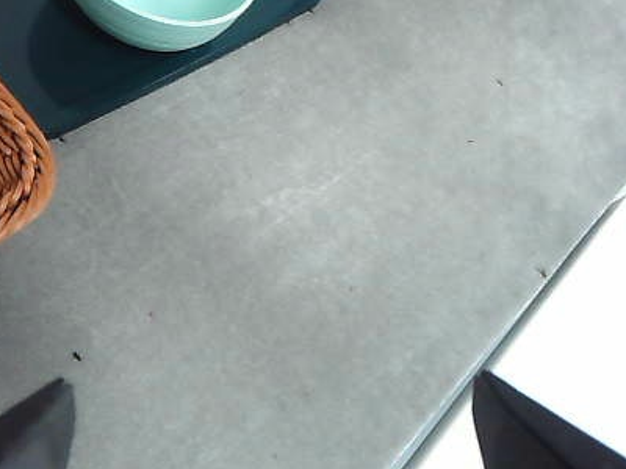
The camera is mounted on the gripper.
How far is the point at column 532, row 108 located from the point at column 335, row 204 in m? About 0.220 m.
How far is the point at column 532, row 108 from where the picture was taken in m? About 0.580 m.
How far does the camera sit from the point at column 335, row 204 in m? About 0.454 m.
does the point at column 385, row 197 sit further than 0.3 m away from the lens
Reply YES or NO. YES.
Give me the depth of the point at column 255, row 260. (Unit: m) About 0.412 m.
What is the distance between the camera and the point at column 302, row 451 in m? About 0.379 m.
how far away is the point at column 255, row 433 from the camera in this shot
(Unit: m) About 0.371 m.
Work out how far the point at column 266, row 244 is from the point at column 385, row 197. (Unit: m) About 0.098 m.
